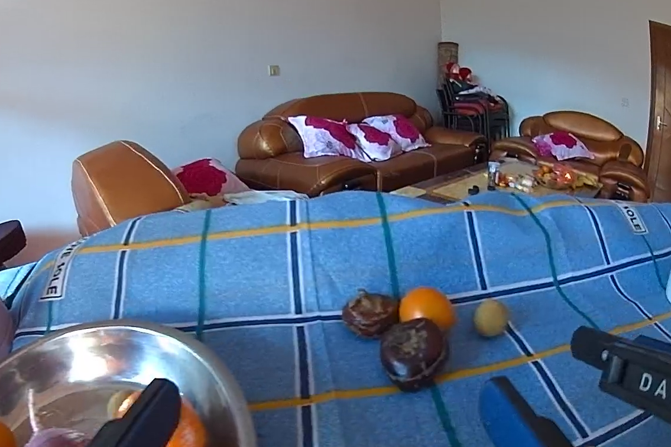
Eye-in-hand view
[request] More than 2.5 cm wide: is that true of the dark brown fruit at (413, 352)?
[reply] yes
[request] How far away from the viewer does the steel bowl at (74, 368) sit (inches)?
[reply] 8 in
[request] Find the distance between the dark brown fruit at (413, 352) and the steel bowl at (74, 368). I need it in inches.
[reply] 9 in
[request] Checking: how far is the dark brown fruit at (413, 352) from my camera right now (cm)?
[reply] 21 cm
